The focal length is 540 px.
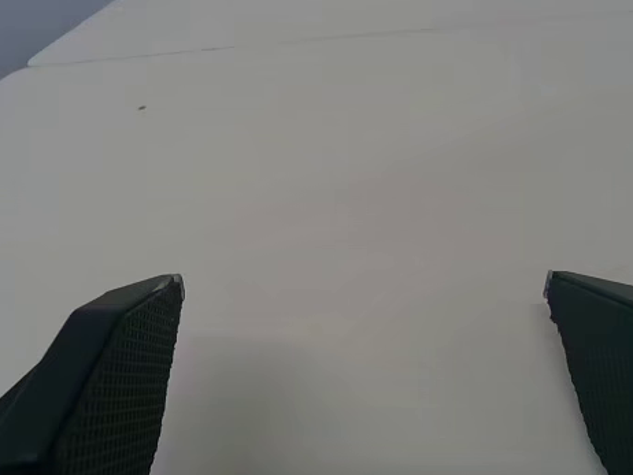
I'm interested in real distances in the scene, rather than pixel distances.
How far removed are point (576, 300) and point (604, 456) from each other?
0.97 inches

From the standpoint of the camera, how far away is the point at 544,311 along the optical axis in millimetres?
107

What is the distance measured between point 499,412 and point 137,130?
0.540ft

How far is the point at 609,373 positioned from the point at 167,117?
0.580ft

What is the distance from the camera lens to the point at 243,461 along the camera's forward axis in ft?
0.281

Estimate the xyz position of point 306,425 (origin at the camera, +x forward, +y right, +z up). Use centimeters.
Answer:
(9.2, -0.2, -3.2)

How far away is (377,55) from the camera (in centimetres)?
21.9

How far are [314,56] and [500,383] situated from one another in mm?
170

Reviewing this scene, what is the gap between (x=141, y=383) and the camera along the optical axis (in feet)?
0.256

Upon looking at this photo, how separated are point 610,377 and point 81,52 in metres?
0.298

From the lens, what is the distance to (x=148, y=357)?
0.266 ft

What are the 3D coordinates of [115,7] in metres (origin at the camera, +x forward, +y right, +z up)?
(0.356, -0.132, 0.151)

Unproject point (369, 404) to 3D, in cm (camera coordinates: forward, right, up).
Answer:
(9.6, 0.9, -3.0)

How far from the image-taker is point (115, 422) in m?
0.069

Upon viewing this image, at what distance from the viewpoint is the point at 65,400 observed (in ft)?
0.199

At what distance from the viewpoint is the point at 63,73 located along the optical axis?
0.271m

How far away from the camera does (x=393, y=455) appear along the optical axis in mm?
89

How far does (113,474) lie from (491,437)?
60 millimetres
